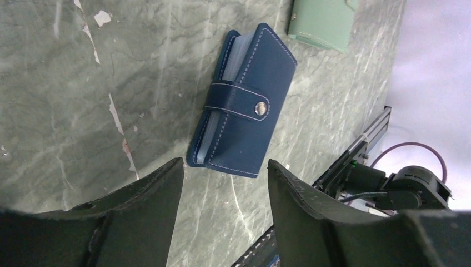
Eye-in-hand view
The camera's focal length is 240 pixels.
Query: The gripper needs to line up with the pale green wallet at x=321, y=23; what side-to-side move does that take?
A. left 83mm
B. right 83mm
Result: B.
Query: aligned with the card holder at x=255, y=66 within 19mm?
A. No
B. Yes
Result: A.
Query: Give the along-axis distance from the fingertip plane to the closing strap at x=234, y=98.
A. 19mm
B. 156mm
C. 38mm
D. 77mm
Result: C.
Query: Looking down the gripper's axis, how far ahead of the tips is the silver snap stud at x=260, y=108?
A. 42mm
B. 22mm
Result: A.
Query: How big is the sideways gap from the hand to the closing strap at x=234, y=98, and which way, in mm?
Result: right 6mm
Query: Would the gripper have to move left or right to meet the silver snap stud at x=260, y=108?
A. right
B. left
Result: A.
Query: How much reach is still needed along the approach axis to get level with the pale green wallet at x=321, y=23?
A. 521mm
B. 68mm
C. 264mm
D. 134mm
Result: D.
